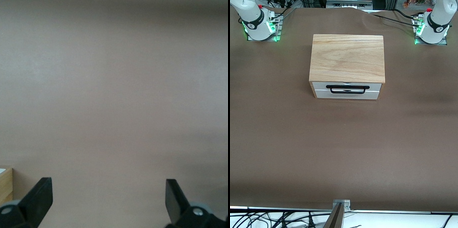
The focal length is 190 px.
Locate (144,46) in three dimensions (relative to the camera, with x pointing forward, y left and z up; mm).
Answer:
(558, -89, 197)

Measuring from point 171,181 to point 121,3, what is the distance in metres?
0.548

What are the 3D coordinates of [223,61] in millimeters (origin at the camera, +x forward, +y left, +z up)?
(553, -323, 156)

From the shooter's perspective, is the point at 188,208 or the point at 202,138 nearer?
the point at 188,208

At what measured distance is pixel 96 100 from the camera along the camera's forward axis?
1.907 ft

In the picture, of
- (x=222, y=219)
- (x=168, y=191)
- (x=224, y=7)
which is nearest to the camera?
(x=168, y=191)

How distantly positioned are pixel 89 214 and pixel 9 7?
2.192 ft

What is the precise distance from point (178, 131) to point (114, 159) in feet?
0.704

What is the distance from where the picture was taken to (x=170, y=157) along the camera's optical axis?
1.945ft

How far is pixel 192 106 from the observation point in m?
0.572

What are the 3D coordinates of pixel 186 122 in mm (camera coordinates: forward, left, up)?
(578, -219, -24)

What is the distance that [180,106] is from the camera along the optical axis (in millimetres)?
574

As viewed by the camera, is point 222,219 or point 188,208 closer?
point 188,208

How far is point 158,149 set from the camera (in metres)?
0.591

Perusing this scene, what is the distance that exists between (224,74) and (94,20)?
1.361ft

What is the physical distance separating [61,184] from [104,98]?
0.302 meters

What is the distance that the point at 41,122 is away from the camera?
596 mm

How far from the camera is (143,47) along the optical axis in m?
0.558

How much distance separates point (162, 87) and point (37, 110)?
381mm

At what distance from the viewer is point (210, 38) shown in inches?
21.53

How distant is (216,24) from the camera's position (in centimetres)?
54.2

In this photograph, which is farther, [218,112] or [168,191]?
[218,112]

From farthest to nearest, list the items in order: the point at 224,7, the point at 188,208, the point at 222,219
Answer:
the point at 222,219 → the point at 224,7 → the point at 188,208
